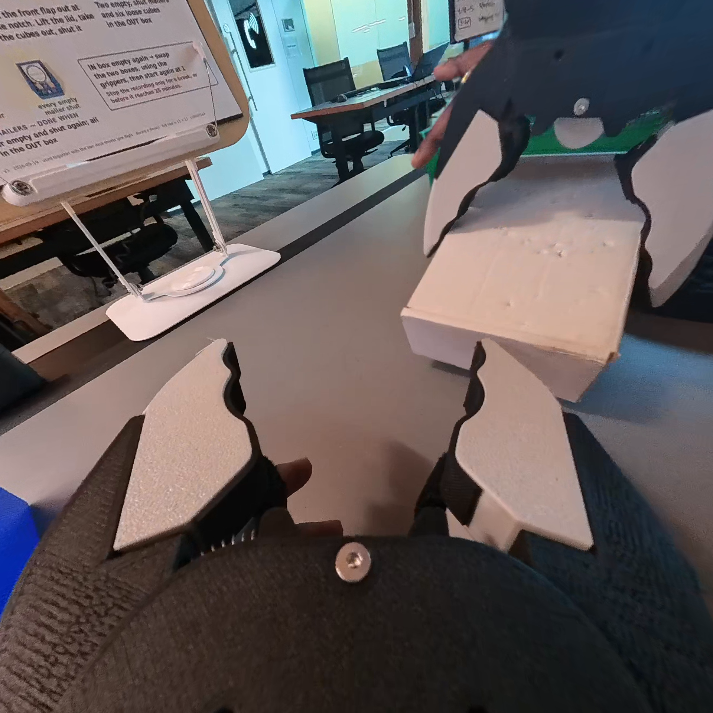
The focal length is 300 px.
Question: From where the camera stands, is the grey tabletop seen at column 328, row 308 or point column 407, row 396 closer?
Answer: point column 407, row 396

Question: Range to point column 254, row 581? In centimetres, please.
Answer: approx. 4.7 cm

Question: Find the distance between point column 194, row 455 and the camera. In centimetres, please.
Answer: approx. 7.2 cm

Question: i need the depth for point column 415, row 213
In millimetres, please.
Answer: approx. 473 mm

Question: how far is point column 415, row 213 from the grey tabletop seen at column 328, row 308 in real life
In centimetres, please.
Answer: approx. 26.0 cm

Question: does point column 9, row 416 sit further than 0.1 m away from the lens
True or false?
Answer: true

